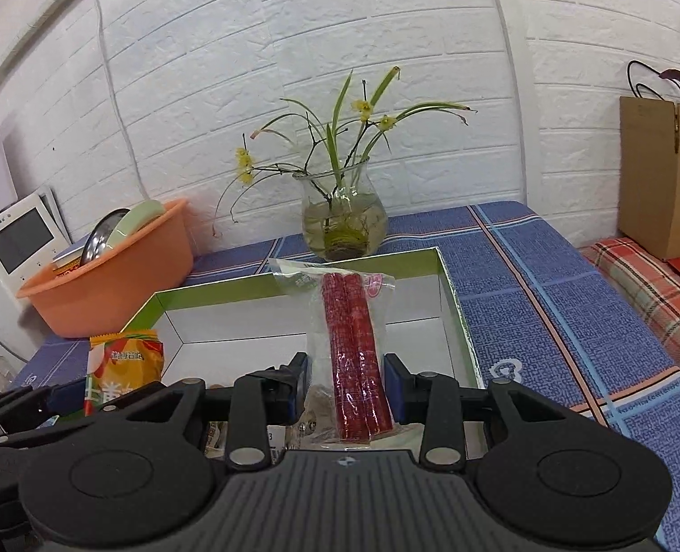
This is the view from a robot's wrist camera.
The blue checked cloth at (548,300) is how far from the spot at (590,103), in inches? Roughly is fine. My estimate is 16 in.
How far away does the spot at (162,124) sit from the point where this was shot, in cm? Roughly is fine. Close to 48 cm.
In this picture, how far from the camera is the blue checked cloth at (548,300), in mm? The depth is 263 mm.
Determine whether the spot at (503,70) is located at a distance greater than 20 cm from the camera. yes
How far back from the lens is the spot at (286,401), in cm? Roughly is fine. Roughly 9 cm.
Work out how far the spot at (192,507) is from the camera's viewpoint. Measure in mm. About 40 mm from the camera.
